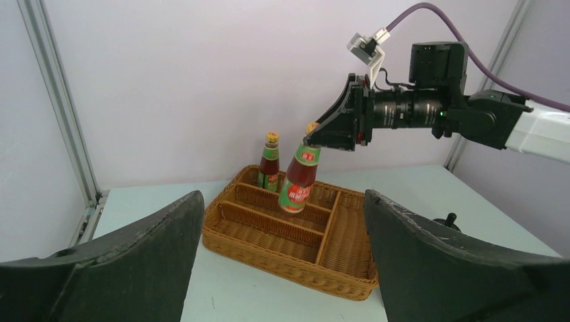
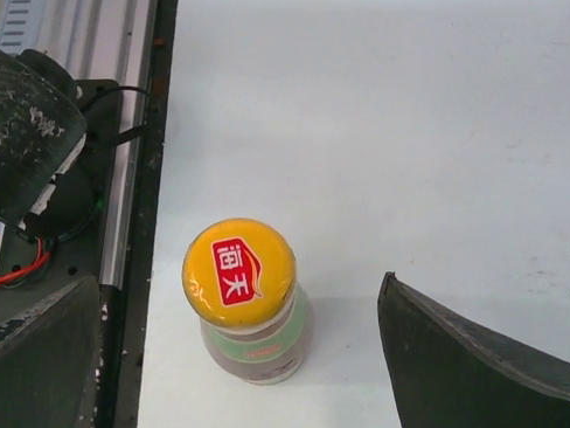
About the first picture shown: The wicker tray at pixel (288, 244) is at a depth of 65.6 centimetres.
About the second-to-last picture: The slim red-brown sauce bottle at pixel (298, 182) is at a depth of 50.7 centimetres.
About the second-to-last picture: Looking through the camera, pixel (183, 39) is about 64.8 centimetres away.
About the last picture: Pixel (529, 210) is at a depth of 35.0 centimetres.
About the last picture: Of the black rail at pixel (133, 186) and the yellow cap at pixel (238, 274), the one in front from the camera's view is the yellow cap.
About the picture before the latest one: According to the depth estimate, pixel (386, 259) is 11.5 centimetres from the camera.
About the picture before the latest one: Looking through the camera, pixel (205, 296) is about 54.2 centimetres away.
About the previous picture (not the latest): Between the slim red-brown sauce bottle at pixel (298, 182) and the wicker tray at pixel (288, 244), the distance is 21.3 centimetres.
